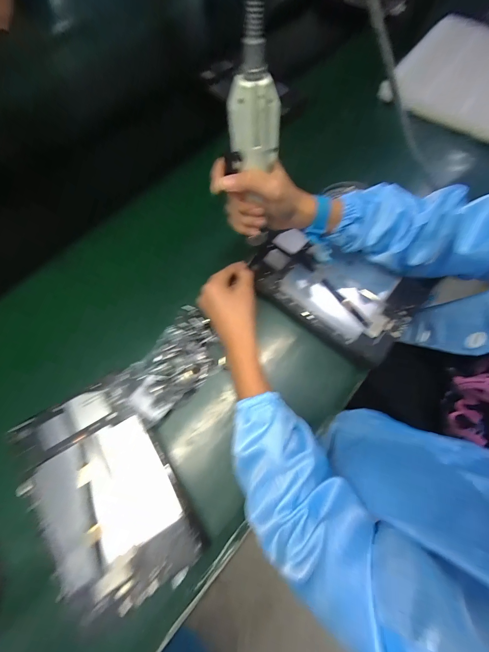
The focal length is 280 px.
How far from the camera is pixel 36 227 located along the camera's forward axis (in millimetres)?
814

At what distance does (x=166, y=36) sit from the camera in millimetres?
1054

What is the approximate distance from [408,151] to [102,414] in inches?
42.37

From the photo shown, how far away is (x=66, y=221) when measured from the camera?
2.733 feet

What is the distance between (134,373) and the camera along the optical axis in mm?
365

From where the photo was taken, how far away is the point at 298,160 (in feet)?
3.016

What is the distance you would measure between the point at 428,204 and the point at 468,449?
30.6 cm

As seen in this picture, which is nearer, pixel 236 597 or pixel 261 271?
pixel 261 271

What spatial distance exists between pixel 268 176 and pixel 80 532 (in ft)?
1.442

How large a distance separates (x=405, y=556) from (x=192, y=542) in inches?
8.38

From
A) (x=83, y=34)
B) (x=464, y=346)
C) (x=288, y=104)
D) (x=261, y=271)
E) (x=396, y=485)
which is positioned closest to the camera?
(x=396, y=485)

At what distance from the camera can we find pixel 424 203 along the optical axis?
0.363 meters

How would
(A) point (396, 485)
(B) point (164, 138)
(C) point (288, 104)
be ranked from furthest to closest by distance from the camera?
(B) point (164, 138)
(C) point (288, 104)
(A) point (396, 485)

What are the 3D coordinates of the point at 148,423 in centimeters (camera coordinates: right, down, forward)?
(-12.2, 12.4, 35.1)

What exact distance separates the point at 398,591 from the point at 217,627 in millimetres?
1222

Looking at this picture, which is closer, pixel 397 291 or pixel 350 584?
pixel 350 584

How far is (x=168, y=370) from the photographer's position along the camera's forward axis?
38.0cm

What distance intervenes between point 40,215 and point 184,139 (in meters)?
0.577

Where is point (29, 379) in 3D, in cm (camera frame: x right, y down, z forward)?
(-34.2, 8.5, 44.1)

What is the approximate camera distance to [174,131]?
102.3 centimetres

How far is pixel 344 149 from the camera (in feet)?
2.794

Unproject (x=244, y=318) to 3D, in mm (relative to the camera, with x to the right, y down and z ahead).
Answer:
(0, -9, 358)

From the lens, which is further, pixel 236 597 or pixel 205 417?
pixel 236 597
